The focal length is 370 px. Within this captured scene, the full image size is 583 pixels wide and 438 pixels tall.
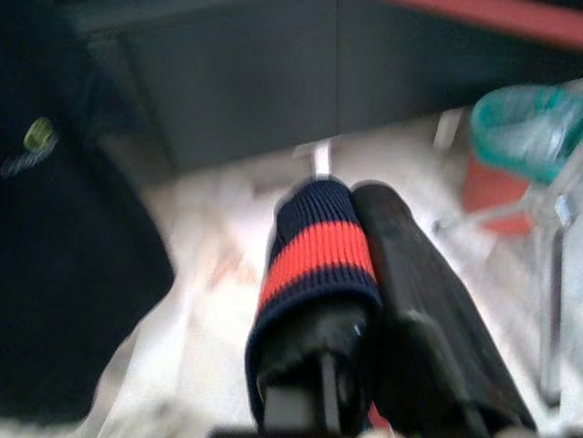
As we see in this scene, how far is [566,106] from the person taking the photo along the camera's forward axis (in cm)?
75.5

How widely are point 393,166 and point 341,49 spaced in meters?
0.44

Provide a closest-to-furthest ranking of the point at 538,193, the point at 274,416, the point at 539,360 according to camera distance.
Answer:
the point at 274,416
the point at 538,193
the point at 539,360

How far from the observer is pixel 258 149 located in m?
0.79

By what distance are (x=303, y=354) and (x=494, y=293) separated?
82.0 centimetres

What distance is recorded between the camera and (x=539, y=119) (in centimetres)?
75.0

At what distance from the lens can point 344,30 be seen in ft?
2.06

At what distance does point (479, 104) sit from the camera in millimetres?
782

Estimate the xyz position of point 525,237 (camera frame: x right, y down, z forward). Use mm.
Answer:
(527, 53, 842)

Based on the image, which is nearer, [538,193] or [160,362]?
[538,193]

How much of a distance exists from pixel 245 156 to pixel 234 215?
0.22 m

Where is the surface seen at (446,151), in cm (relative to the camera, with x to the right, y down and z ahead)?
(43.0, -17.7, 103.9)

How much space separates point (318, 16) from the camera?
1.969 ft

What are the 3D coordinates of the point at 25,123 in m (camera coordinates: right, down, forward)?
(-0.277, -0.093, 0.380)

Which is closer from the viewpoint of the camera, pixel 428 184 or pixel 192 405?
pixel 192 405

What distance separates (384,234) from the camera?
2.65 inches

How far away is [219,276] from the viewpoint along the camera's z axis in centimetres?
86.5

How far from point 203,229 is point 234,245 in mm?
103

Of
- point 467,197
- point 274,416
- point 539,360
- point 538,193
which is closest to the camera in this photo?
point 274,416

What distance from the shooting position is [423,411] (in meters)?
0.07

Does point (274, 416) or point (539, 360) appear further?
point (539, 360)

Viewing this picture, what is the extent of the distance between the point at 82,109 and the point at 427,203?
2.524ft

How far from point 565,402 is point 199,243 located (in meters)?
0.79
